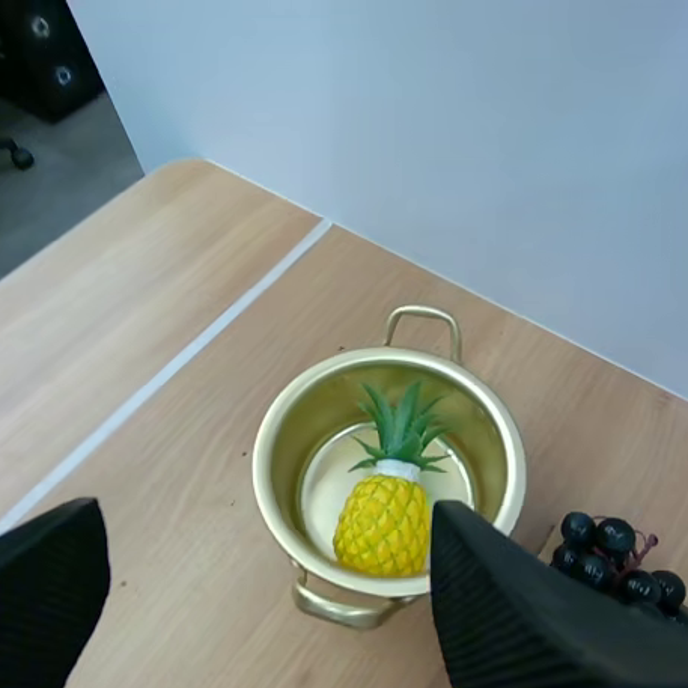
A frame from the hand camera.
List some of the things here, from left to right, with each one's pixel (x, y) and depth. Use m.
1. gold metal pot: [304, 450]; 0.425 m
2. yellow toy pineapple: [383, 529]; 0.350 m

